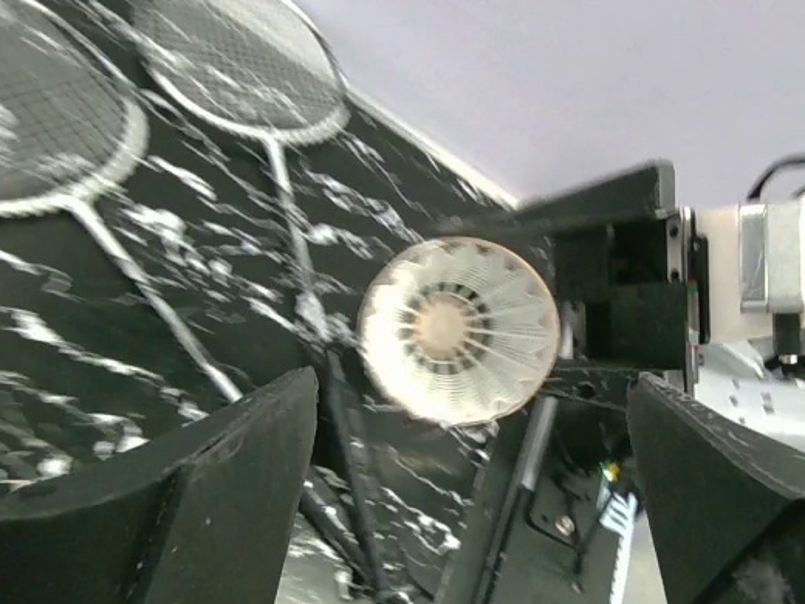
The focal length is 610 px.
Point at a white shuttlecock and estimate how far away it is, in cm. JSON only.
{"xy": [460, 333], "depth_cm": 23.5}
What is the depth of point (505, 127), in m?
0.733
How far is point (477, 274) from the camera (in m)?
0.223
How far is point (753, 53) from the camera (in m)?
0.589
